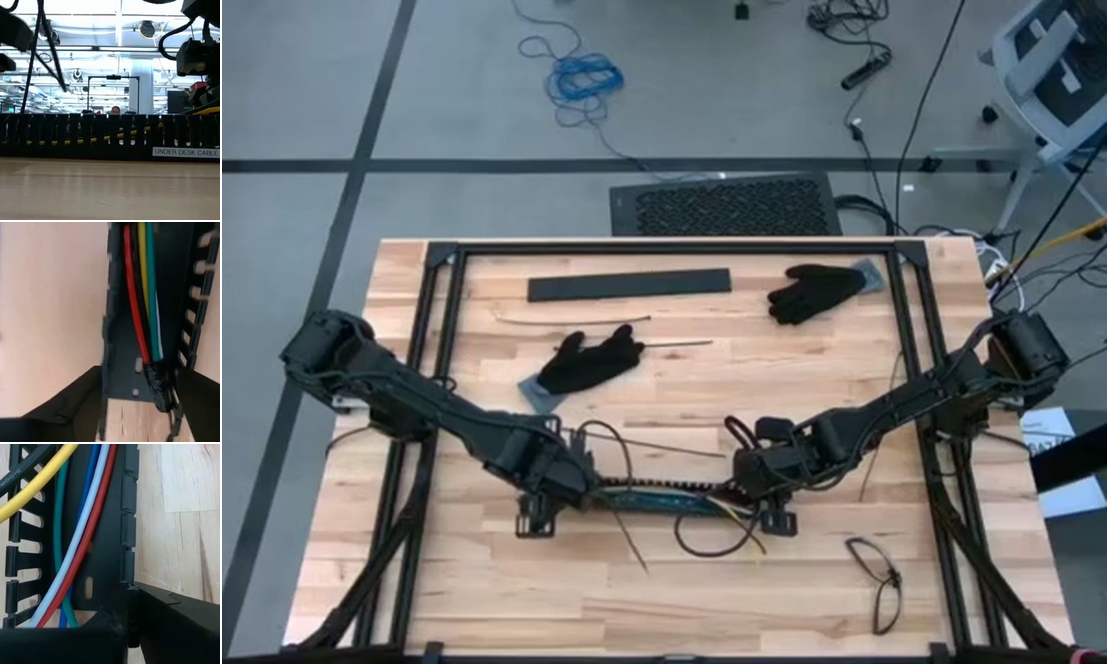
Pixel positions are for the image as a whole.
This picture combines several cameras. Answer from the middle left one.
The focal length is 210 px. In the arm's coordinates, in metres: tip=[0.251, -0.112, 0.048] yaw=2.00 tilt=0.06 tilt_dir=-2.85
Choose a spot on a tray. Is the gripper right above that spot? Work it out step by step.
Tray: pixel (122, 362)
Where the gripper would land: (136, 350)
Gap right in the image ≈ -0.011 m
Gap up in the image ≈ -0.009 m
Image right, in the arm's axes = (cos(yaw), sin(yaw)) = (cos(2.00), sin(2.00)) = (-0.416, 0.909)
Image up, in the arm's axes = (-sin(yaw), cos(yaw)) = (-0.909, -0.416)
Move = gap right * image right + gap up * image up = -0.011 * (-0.416, 0.909) + (-0.009) * (-0.909, -0.416) = (0.013, -0.006) m
Goal = tip + move = (0.251, -0.112) + (0.013, -0.006) = (0.264, -0.118) m
Length of the move = sqrt(0.013^2 + (-0.006)^2) = 0.014 m
Lined up (within 0.02 m)? 0.014 < 0.02, so yes
